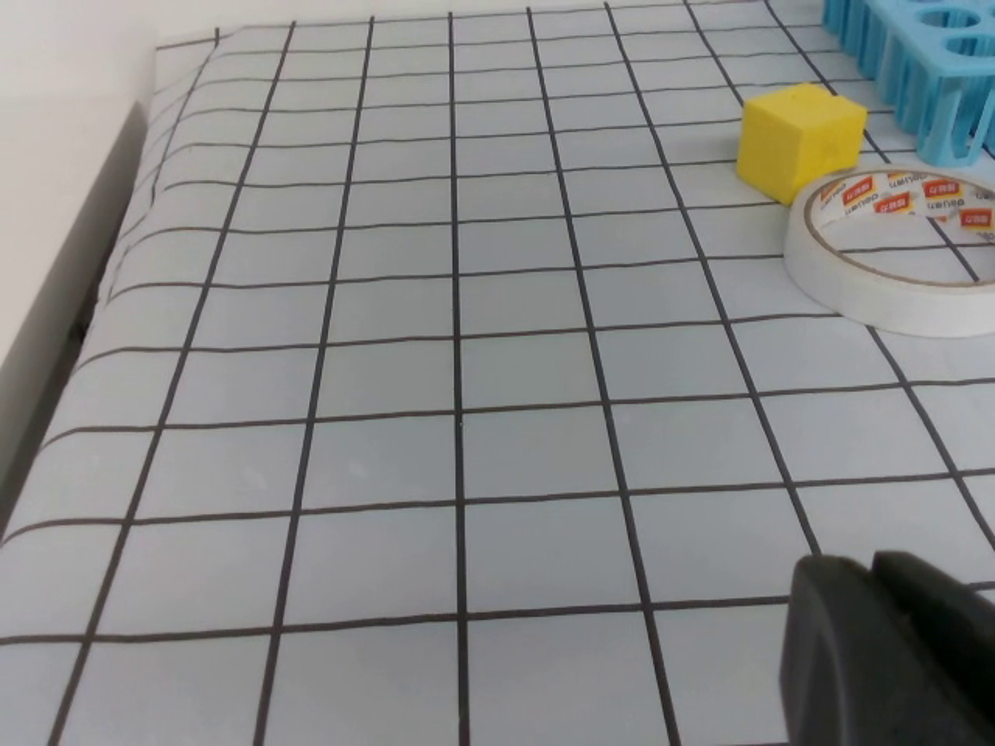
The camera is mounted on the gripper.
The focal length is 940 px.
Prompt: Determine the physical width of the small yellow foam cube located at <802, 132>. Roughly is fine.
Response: Around 2 in.

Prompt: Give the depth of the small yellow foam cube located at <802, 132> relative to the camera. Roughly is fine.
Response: Around 16 in.

